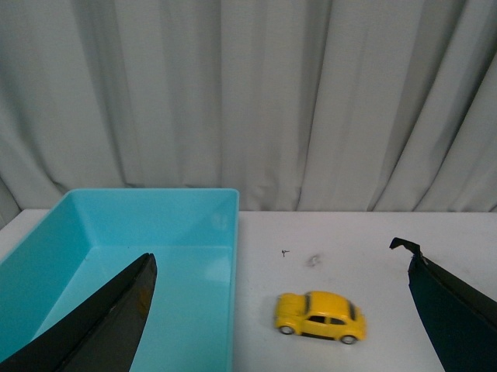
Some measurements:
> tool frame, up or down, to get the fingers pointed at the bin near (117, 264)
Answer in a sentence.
To aim directly at the bin near (117, 264), the end effector must shift, in its own frame, down.
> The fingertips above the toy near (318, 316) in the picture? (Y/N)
Y.
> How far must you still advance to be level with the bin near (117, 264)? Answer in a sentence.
Along the tool axis, the bin near (117, 264) sits beyond the tool tip by 26.0 centimetres.
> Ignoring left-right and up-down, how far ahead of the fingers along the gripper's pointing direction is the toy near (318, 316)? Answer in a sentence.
The toy near (318, 316) lies ahead of the gripper tips, along the gripper axis, by 15.4 centimetres.
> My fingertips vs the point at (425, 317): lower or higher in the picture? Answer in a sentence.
In the picture, the fingertips appear higher than the point at (425, 317).
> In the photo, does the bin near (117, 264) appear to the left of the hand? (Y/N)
Y.
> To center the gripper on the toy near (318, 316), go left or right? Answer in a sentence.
Compared with the jaws, the toy near (318, 316) is off to the right.
